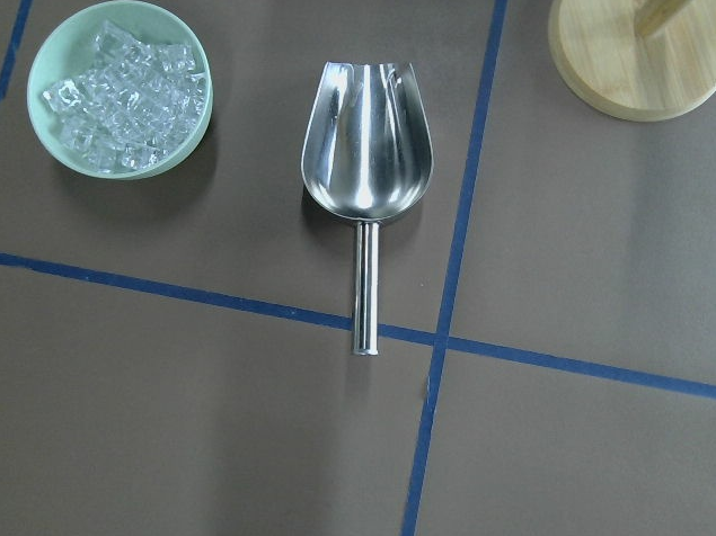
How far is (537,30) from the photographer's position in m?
0.432

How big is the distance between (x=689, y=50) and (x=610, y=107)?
7.8 cm

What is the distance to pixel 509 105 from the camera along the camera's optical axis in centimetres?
42.6

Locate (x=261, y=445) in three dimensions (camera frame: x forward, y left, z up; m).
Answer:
(0.403, 0.075, -0.137)

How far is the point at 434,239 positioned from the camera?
416 millimetres

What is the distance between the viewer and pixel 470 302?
411mm

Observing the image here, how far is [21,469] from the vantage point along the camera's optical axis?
1.332 ft

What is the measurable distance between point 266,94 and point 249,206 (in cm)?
9.6

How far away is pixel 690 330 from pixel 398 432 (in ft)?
0.790

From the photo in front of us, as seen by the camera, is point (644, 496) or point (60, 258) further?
point (60, 258)

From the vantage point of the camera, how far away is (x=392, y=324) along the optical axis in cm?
41.1

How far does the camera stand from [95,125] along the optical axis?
39.4cm

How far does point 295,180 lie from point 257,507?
257 mm

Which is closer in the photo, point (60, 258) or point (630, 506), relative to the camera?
point (630, 506)

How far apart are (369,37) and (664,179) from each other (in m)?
0.267

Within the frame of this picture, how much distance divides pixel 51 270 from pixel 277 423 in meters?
0.221

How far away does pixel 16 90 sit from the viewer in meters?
0.439

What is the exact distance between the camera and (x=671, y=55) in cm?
41.4

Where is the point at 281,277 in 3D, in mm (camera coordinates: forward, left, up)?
(416, 61, -8)

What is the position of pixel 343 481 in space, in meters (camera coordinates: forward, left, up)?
(0.399, 0.011, -0.163)
